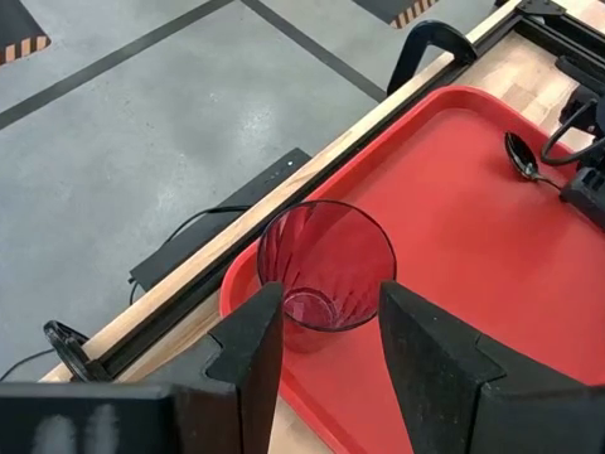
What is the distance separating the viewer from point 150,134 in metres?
1.582

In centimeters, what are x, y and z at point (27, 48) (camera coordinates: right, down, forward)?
(-119.1, -77.1, 174.1)

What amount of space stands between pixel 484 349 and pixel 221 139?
1.608 meters

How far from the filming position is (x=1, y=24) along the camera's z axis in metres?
1.791

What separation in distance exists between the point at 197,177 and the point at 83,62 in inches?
30.87

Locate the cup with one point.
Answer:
[325, 264]

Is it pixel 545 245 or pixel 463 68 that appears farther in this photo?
pixel 463 68

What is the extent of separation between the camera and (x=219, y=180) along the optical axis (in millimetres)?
1508

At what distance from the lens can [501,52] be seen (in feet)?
2.041

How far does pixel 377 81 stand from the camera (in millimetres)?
1801

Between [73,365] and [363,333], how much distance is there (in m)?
0.261

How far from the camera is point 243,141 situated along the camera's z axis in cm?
159.7

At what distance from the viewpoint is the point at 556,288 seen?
1.469 feet

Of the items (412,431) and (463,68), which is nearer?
(412,431)

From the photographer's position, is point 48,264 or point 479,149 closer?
point 479,149

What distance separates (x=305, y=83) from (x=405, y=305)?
178.9cm

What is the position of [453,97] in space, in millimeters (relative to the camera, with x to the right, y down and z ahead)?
(201, -173, 547)

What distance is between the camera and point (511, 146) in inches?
19.76
